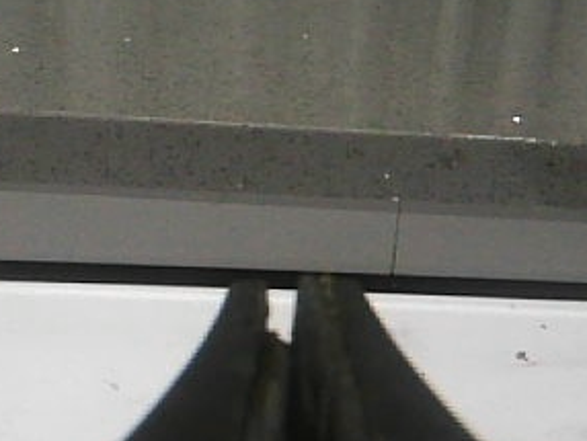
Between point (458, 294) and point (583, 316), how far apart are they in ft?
0.226

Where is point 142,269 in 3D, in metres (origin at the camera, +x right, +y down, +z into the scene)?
(-0.085, 0.027, 0.573)

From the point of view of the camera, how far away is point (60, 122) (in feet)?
1.686

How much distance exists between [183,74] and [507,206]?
203 millimetres

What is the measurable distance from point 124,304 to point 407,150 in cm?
17.0

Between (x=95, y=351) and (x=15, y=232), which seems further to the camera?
(x=15, y=232)

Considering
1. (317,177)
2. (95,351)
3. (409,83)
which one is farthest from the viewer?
(409,83)

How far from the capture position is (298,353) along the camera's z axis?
11.2 cm

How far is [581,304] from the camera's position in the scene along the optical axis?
1.887 feet

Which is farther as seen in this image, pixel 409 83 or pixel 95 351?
pixel 409 83

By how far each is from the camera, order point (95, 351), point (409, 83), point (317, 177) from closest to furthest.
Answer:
point (95, 351)
point (317, 177)
point (409, 83)

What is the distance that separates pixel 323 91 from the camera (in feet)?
1.918

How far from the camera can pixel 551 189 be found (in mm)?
545

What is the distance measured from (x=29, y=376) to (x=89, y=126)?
0.128m

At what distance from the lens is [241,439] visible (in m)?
0.081

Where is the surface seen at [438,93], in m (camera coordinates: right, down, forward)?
(0.087, -0.076, 0.598)

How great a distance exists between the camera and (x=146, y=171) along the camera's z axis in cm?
52.9

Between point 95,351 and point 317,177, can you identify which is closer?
point 95,351

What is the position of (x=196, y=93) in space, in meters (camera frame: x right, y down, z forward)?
(-0.055, -0.071, 0.562)

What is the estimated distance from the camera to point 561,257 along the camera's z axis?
1.889 feet

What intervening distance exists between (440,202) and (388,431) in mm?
472

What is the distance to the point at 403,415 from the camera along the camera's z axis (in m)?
0.085
